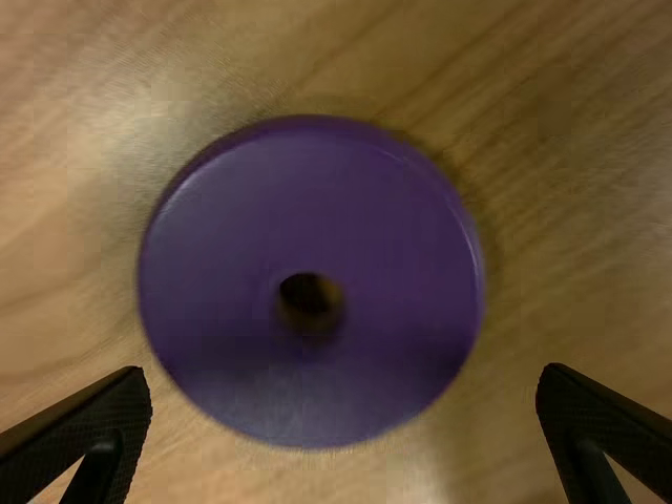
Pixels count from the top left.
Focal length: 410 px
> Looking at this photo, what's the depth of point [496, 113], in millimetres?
92
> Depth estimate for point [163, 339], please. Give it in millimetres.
87
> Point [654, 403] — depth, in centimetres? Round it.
11
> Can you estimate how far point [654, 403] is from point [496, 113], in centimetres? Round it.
9
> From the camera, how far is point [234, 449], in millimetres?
119
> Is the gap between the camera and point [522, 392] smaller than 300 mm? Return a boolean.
True
